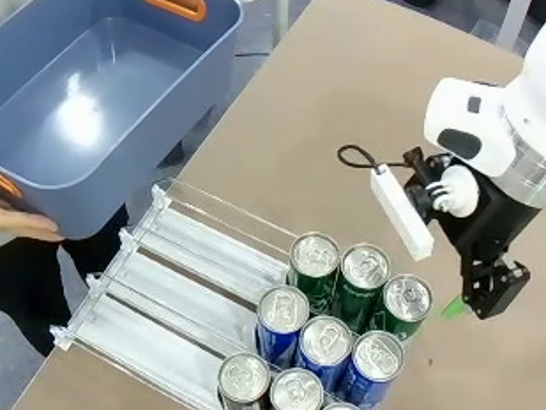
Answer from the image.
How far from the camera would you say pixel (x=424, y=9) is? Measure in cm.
Approx. 243.3 cm.

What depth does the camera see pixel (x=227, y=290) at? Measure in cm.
Approx. 77.5 cm.

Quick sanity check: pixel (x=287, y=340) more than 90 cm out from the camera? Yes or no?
No.

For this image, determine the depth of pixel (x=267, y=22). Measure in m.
Approx. 2.362 m.

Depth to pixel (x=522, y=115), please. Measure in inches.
Approx. 16.8 in.

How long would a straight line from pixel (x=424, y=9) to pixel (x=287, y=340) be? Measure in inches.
Approx. 83.5 in.

